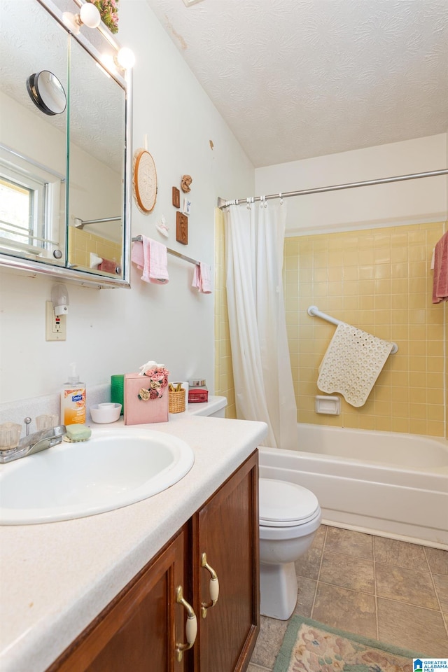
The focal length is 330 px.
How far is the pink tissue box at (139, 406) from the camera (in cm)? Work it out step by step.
Edges: (136, 373), (136, 425)
Actual size: about 16.9 cm
Size in the image = 425 - 373 = 52 px
Depth = focal length * actual size / size in the image = 330 * 16.9 / 52 = 107.2 cm
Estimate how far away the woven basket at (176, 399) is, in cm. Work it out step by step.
Edges: (178, 385), (178, 413)
Actual size: about 10.8 cm
Size in the image = 413 - 385 = 28 px
Depth = focal length * actual size / size in the image = 330 * 10.8 / 28 = 127.3 cm
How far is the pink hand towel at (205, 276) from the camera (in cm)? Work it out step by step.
Edges: (204, 263), (206, 293)
Actual size: about 17.3 cm
Size in the image = sqrt((206 - 204)^2 + (293 - 263)^2) = 30 px
Depth = focal length * actual size / size in the image = 330 * 17.3 / 30 = 190.3 cm
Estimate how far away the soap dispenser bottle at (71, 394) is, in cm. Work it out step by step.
Edges: (72, 363), (72, 424)
Actual size: about 18.4 cm
Size in the image = 424 - 363 = 61 px
Depth = focal length * actual size / size in the image = 330 * 18.4 / 61 = 99.5 cm
